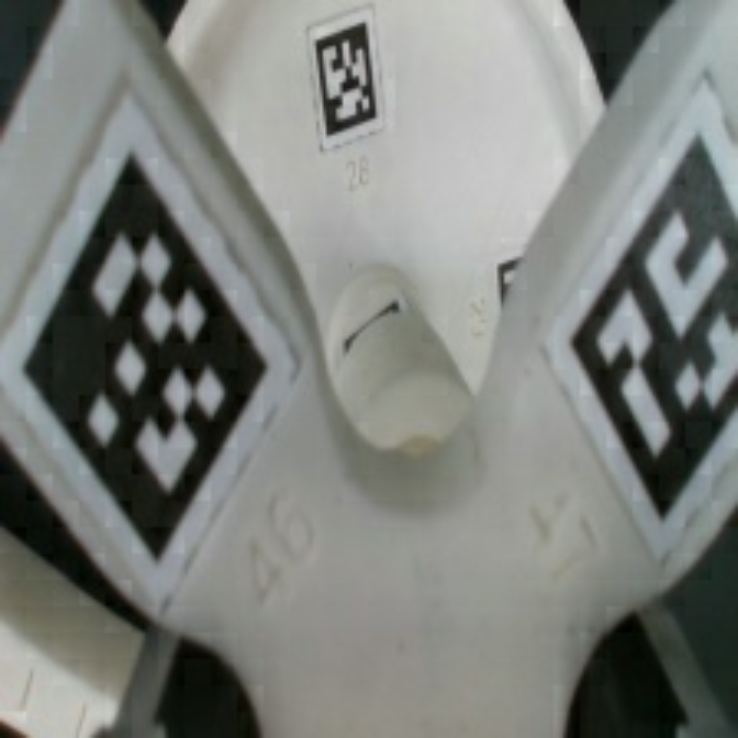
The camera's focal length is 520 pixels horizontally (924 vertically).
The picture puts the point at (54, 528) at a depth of 21.6 cm.
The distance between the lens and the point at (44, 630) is 20.1 cm.
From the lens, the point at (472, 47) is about 20.1 cm away.
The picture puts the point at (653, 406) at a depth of 6.5 cm.
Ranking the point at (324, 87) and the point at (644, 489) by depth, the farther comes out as the point at (324, 87).
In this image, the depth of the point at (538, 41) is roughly 20.1 cm.
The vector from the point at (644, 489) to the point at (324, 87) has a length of 15.7 cm.
